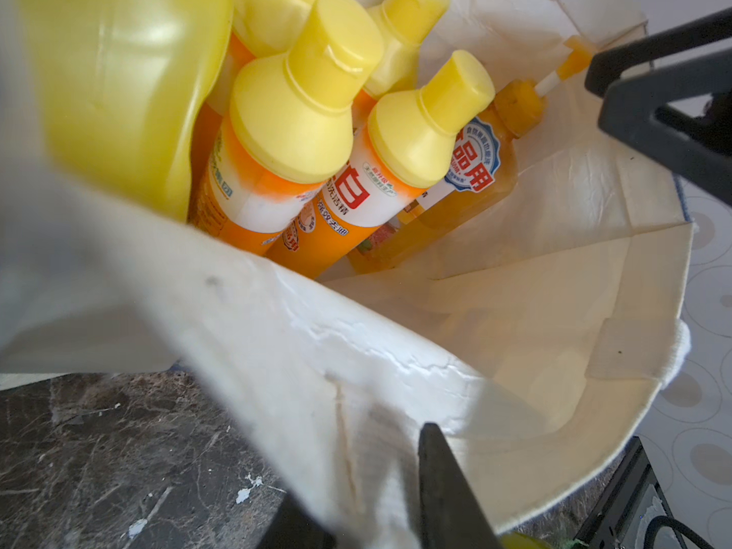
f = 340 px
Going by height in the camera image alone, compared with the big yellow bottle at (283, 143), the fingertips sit lower.
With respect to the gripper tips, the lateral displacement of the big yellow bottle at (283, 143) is 3.5cm left.
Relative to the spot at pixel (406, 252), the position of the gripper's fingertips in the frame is lower.
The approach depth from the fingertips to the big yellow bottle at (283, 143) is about 7.0cm.
